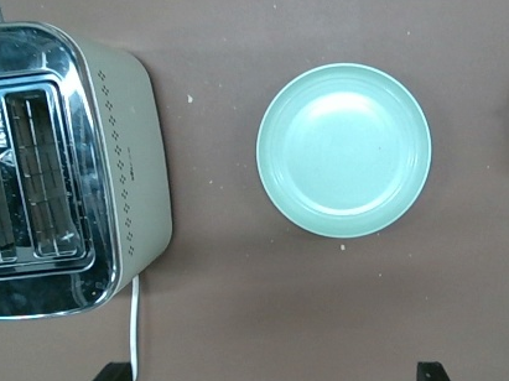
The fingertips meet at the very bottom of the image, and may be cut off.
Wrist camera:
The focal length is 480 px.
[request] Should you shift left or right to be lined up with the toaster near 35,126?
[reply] left
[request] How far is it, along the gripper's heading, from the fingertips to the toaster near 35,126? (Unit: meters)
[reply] 0.245 meters
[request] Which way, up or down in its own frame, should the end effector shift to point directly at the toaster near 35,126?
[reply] up
